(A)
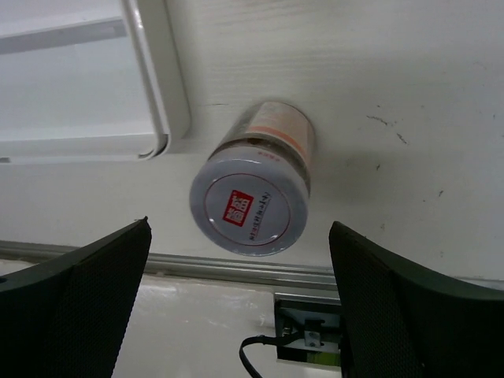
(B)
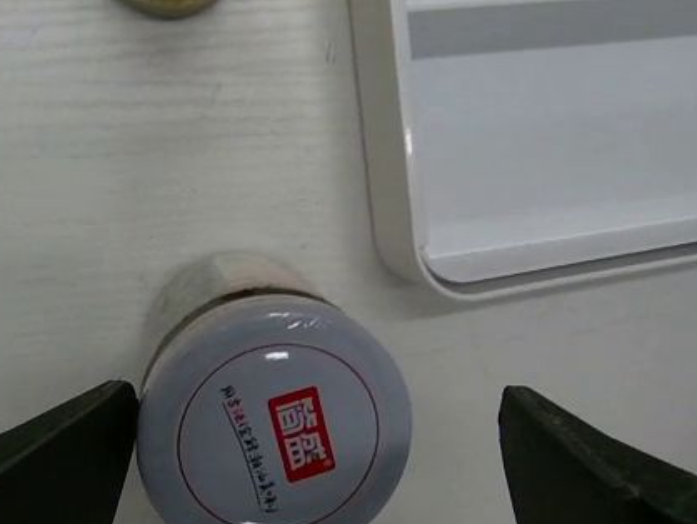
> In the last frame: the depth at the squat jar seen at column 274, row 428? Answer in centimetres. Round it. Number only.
14
